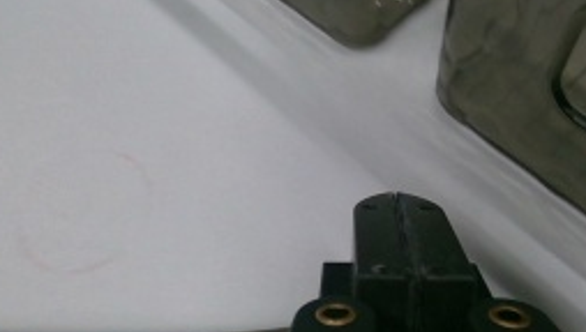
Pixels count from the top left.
### depth of the surface at 174,151
[mm]
157 millimetres

### Which of these two is further from the camera: the surface at 98,330, the surface at 12,107?
the surface at 12,107

### Range to the surface at 446,284 (mm)?
70 millimetres

### Need to know if the surface at 457,282 is further from the camera than the surface at 547,284.
no

